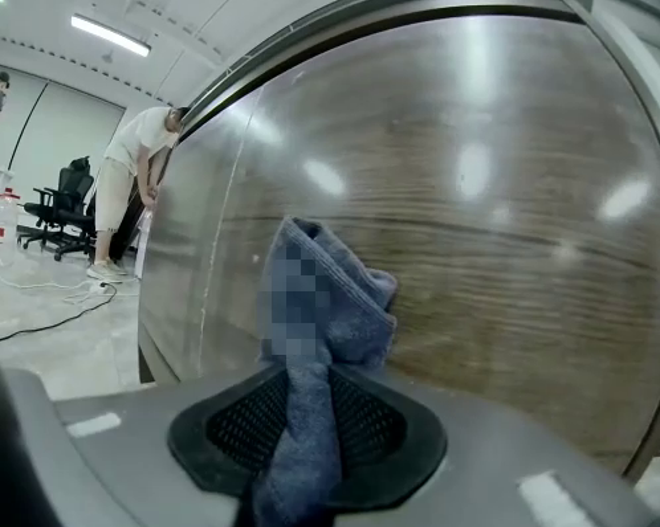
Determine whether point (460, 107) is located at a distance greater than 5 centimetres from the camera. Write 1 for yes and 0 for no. 1
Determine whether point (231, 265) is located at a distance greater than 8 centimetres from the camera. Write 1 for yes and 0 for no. 1
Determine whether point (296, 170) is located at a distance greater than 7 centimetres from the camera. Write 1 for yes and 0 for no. 1
